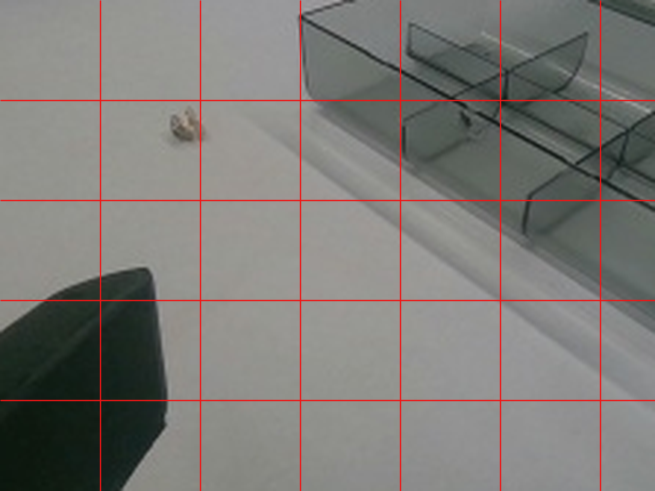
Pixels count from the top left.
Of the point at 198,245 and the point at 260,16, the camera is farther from the point at 260,16.
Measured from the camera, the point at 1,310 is 0.206 meters away.
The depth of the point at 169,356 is 0.191 meters.
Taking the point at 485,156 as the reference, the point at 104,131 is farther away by 0.070 meters.
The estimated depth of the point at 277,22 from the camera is 0.357 meters.
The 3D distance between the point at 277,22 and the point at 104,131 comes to 0.127 meters.
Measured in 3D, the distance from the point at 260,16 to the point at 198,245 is 0.188 meters.
